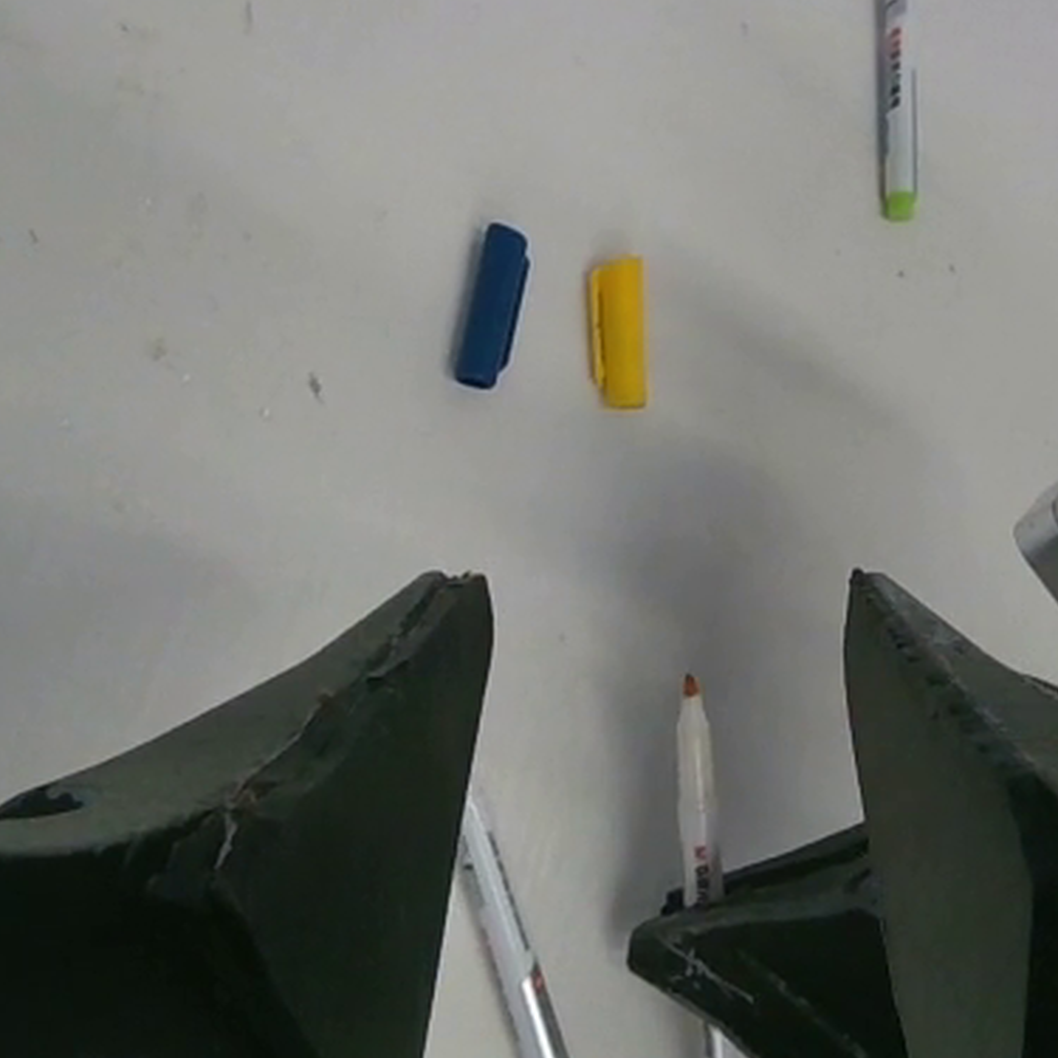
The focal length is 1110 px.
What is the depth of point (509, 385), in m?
0.29
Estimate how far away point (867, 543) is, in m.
0.36
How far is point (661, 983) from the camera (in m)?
0.27
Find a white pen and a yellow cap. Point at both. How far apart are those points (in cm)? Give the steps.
White pen: pixel (695, 726), depth ≈ 31.0 cm
Yellow cap: pixel (619, 323), depth ≈ 30.3 cm
Gap across the image ≈ 11.4 cm
Depth gap = 31.0 − 30.3 = 0.7 cm
Distance = √(gap across the image² + depth gap²) = √(11.4² + 0.7²) = 11.4 cm
